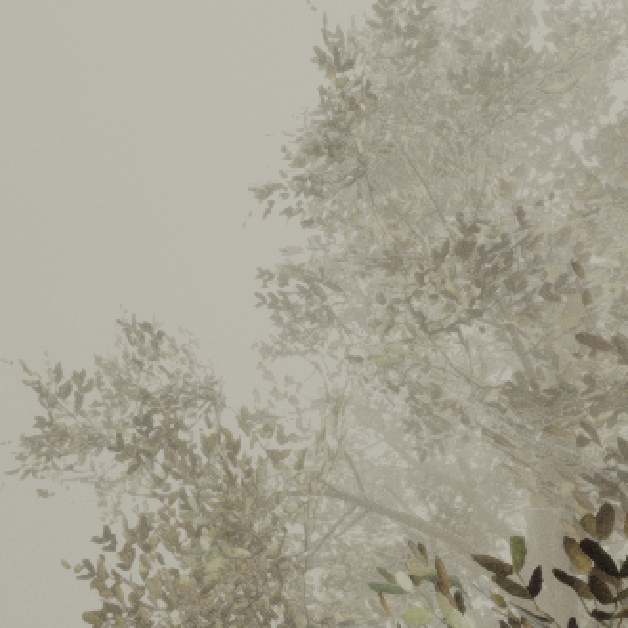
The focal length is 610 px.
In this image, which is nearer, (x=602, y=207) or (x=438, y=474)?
(x=602, y=207)

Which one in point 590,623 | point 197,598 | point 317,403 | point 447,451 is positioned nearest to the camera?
point 197,598

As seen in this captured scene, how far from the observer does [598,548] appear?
2238mm

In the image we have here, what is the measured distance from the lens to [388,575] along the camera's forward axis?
3.09 m

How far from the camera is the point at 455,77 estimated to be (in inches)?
273

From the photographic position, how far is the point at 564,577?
2317 mm

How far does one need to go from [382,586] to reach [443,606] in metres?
0.29

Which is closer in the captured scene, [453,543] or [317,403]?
[453,543]

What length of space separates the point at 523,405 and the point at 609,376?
117 centimetres

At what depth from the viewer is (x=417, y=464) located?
10623 millimetres

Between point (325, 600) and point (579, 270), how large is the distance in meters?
4.35

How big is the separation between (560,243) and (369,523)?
6.74 m

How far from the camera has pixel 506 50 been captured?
22.8ft

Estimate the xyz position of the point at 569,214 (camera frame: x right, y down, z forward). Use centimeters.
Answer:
(258, -106, 682)

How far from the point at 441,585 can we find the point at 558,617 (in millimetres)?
5325

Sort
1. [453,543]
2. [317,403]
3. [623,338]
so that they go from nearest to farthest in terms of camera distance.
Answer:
[623,338]
[453,543]
[317,403]

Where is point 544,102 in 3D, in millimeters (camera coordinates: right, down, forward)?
(3075, -2953, 8881)

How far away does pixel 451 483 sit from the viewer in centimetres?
985

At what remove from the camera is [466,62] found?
792 cm

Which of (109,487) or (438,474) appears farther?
(438,474)

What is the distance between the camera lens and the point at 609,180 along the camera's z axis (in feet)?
37.3

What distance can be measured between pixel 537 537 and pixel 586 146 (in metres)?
5.12

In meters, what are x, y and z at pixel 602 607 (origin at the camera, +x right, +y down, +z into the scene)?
(3.17, 3.31, 7.72)
